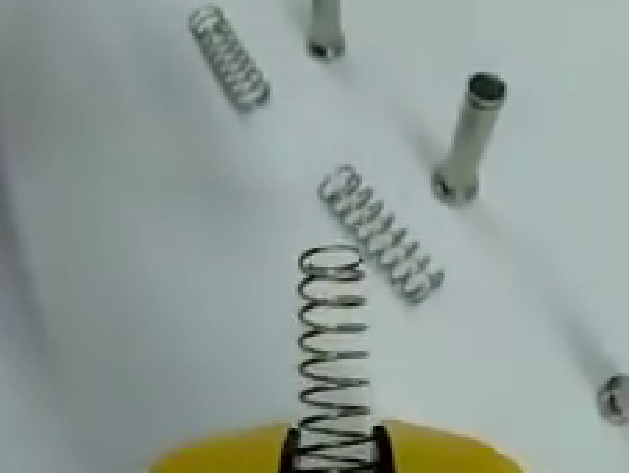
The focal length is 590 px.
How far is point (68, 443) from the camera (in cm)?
16.8
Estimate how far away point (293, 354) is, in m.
0.183
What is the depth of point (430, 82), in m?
0.237
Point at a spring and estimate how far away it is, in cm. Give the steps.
Position in the image: (343, 193)
Edges: (329, 174), (429, 293)
Span in pixels = √((429 - 329)² + (293 - 174)²) = 155 px
Physical span ≈ 5.6 cm
Distance from the camera = focal length · physical span / span in pixels = 590 · 5.6 / 155 = 21.3 cm
